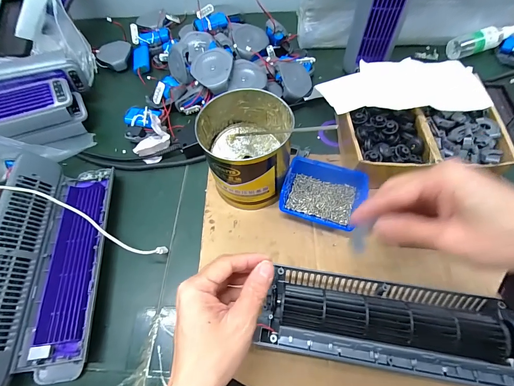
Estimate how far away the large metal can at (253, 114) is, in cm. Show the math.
Edge pixels: (244, 88), (244, 209)
True size ≈ 17.3 cm
Size in pixels = 209 − 88 = 121 px
Focal length ≈ 270 px
Depth = focal length × true size ÷ size in pixels = 270 × 17.3 ÷ 121 = 38.6 cm
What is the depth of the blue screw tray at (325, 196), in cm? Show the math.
Edge pixels: (285, 177), (366, 198)
True size ≈ 12.2 cm
Size in pixels = √((366 − 285)² + (198 − 177)²) = 84 px
Depth = focal length × true size ÷ size in pixels = 270 × 12.2 ÷ 84 = 39.2 cm
